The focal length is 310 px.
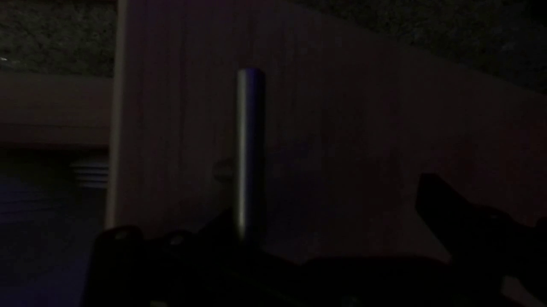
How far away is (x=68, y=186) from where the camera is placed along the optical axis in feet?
1.38

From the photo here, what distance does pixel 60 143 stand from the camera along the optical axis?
0.950ft

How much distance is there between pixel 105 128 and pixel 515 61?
2.491 ft

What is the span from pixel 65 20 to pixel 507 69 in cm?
85.2

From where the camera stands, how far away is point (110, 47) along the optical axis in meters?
0.55

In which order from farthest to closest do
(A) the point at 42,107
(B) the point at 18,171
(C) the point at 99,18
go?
(C) the point at 99,18, (B) the point at 18,171, (A) the point at 42,107

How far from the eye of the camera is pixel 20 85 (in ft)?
0.94

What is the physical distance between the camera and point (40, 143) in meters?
0.29

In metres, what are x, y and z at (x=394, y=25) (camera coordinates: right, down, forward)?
(0.239, -0.257, 0.626)

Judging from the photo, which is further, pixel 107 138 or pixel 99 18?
pixel 99 18

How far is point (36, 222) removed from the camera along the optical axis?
0.38 m

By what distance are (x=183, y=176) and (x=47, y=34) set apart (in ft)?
1.92

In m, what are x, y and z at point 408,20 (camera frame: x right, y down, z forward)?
(0.268, -0.268, 0.627)

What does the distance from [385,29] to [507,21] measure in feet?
0.83

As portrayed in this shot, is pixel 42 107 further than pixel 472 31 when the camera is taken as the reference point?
No

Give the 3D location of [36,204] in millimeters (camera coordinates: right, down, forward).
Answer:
(-287, 62, 378)

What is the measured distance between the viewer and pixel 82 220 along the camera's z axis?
49.4 centimetres

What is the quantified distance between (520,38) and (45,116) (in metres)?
0.82

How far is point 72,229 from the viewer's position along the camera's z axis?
1.622 ft

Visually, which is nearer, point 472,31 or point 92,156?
point 92,156

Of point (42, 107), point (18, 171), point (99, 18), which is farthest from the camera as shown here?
point (99, 18)

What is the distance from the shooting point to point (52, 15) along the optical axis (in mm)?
547

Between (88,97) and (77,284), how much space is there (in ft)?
1.23
